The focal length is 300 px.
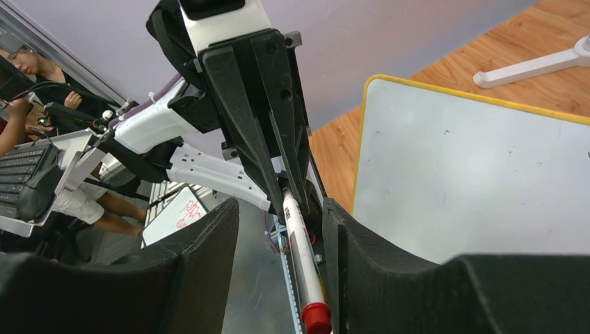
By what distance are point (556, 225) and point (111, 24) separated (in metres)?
0.771

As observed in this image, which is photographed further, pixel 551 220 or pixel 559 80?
pixel 559 80

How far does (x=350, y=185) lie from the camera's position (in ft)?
2.148

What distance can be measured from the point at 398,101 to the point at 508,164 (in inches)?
5.98

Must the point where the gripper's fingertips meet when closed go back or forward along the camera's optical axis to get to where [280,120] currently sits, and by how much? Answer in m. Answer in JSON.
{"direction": "forward", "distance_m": 0.055}

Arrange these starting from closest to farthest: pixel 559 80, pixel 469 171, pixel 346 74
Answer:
pixel 469 171, pixel 559 80, pixel 346 74

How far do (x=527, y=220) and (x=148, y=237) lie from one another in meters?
0.922

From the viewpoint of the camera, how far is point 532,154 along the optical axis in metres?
0.296

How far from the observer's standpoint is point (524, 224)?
0.315 meters

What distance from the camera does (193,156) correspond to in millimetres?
534

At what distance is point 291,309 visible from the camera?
55.9 cm

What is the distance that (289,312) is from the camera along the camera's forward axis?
55.7cm

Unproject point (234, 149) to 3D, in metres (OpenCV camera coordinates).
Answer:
(-0.049, -0.013, 0.253)

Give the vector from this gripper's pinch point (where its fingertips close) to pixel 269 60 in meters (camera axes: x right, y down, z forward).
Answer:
(-0.009, -0.090, 0.053)

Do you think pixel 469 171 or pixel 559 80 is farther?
pixel 559 80

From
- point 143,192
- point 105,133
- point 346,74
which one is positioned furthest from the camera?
point 143,192

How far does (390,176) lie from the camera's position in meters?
0.454

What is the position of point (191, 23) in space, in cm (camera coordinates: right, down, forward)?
(-6.9, -9.7, 20.3)

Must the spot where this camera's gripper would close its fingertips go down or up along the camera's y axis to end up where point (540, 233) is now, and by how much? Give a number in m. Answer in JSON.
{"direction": "down", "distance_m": 0.051}

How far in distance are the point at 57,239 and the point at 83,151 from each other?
9.968 feet

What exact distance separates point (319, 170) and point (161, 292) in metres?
0.668

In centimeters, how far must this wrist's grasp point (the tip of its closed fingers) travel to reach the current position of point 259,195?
38.3

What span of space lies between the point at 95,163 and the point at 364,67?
0.698 metres

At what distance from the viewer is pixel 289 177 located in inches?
7.90

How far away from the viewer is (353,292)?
82mm

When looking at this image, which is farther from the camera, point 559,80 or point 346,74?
point 346,74

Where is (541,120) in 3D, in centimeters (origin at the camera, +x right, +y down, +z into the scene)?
(23.8, -4.3, 28.3)
